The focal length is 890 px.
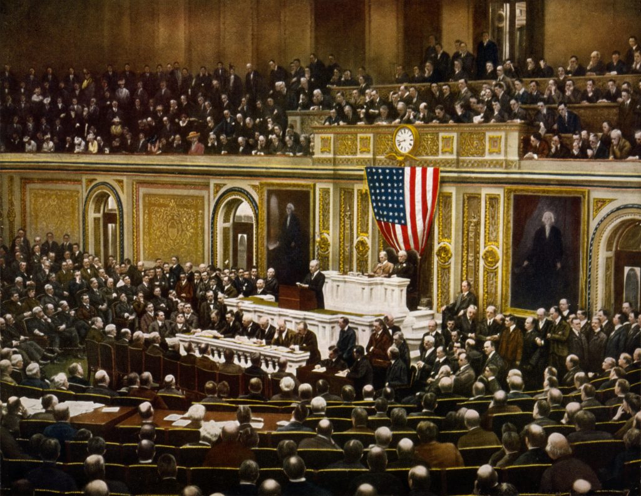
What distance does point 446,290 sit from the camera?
12766 millimetres

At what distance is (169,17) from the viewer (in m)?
15.0

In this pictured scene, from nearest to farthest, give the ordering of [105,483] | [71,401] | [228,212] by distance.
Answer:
[105,483] < [71,401] < [228,212]

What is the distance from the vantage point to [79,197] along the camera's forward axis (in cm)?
1569

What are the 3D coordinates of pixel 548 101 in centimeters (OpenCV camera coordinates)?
(326, -210, 1270)

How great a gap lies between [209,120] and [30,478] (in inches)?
314

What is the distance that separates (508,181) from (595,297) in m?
2.10

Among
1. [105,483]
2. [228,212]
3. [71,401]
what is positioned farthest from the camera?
[228,212]

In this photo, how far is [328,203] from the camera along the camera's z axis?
45.0ft

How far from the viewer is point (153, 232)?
50.2ft

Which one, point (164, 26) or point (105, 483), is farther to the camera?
point (164, 26)

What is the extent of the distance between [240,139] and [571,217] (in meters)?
5.99

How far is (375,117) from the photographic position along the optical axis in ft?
45.3

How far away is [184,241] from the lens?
15086 millimetres

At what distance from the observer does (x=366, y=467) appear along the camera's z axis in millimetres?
9516

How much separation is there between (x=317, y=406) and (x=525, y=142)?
494cm

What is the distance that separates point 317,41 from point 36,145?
5610mm

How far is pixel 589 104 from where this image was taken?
12.3 metres

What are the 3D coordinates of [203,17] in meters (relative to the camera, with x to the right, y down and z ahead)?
(-1.99, -3.91, 15.04)

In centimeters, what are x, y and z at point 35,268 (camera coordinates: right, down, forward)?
(-471, 35, 1462)

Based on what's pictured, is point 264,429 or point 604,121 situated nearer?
point 264,429

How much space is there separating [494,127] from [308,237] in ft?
10.9

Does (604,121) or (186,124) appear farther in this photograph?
(186,124)
